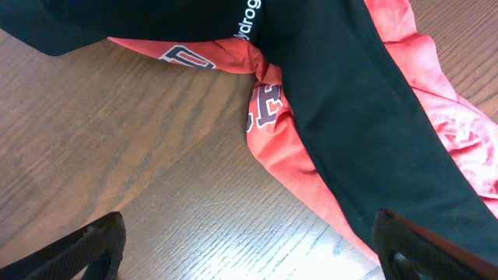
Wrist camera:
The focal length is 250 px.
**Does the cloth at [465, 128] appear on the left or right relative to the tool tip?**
Right

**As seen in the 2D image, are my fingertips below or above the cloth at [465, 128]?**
Below

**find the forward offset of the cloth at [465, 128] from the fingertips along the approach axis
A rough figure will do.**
16 centimeters

